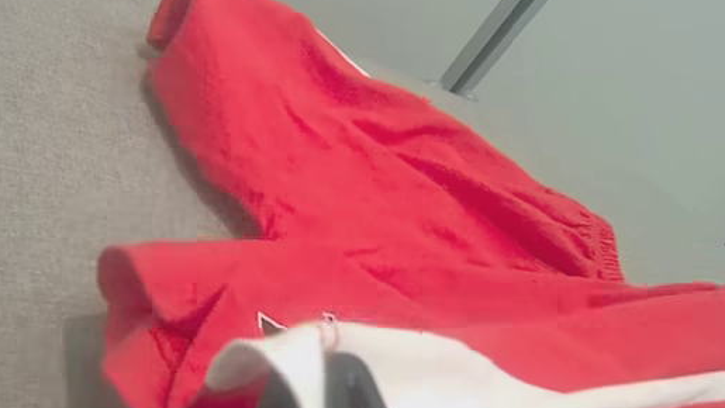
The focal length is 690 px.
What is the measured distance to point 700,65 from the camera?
1.040 meters

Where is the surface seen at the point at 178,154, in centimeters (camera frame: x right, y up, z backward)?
(-7.4, 1.9, -28.0)

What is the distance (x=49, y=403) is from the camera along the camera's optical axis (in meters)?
0.176

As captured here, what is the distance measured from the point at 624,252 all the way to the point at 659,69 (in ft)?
2.042

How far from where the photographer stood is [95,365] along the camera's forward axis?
19.2 cm

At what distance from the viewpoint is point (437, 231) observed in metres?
0.333

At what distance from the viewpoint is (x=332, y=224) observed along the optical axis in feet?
0.937

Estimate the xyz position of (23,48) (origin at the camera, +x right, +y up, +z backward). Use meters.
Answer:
(-0.133, 0.061, -0.277)

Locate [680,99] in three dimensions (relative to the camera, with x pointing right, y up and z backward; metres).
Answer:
(0.472, 0.152, -1.085)

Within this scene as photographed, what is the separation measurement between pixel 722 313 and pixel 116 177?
8.92 inches

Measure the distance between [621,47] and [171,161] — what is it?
0.836 m

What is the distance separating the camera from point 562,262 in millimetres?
359

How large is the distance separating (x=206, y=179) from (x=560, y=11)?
2.401ft

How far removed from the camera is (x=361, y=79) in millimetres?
359

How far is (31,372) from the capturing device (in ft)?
0.587

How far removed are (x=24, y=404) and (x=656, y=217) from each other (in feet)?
1.804

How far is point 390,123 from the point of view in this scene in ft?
1.183
